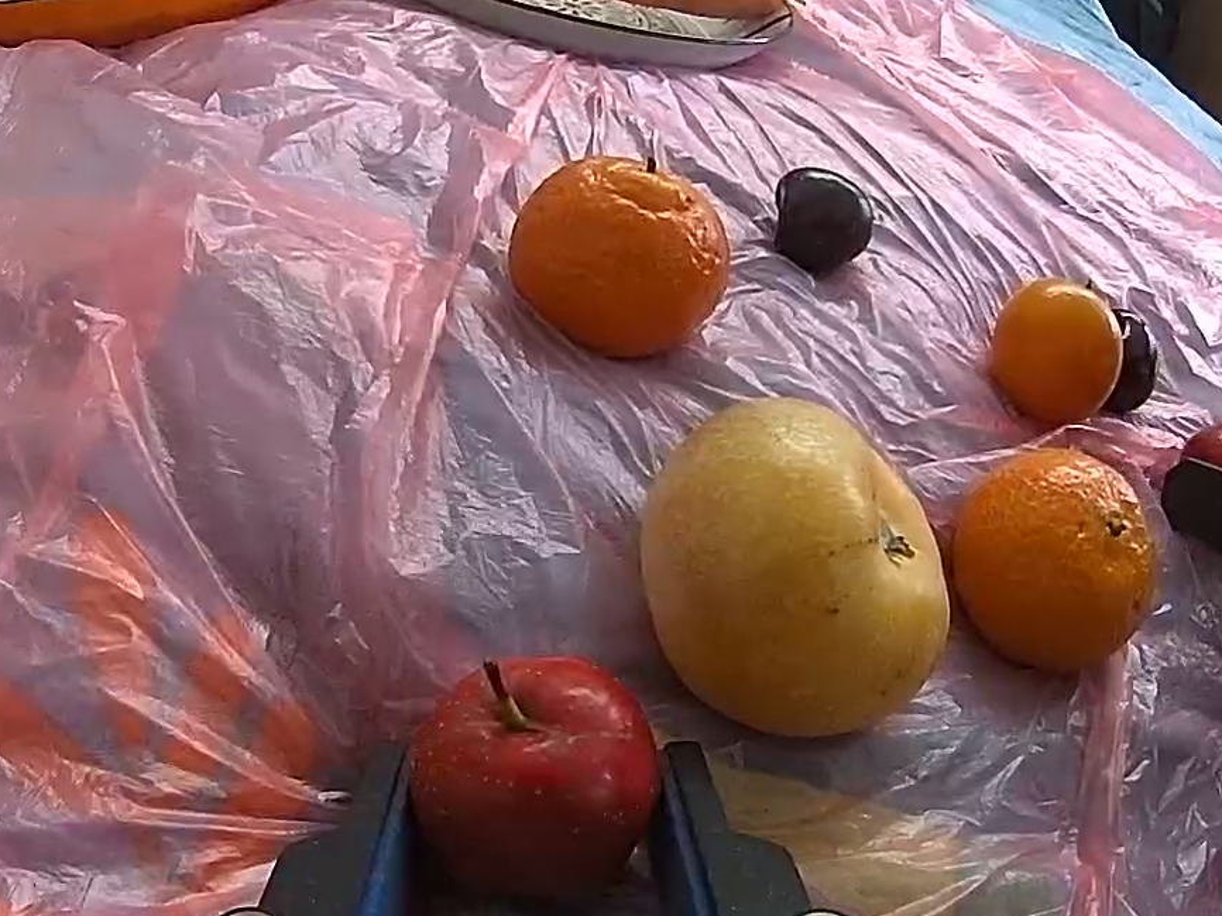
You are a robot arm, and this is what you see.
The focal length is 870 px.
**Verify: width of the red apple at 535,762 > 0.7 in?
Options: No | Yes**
Yes

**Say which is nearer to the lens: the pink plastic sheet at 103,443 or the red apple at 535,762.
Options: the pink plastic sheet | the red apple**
the red apple

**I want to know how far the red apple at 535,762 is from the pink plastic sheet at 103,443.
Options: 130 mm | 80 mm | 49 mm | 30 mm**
80 mm

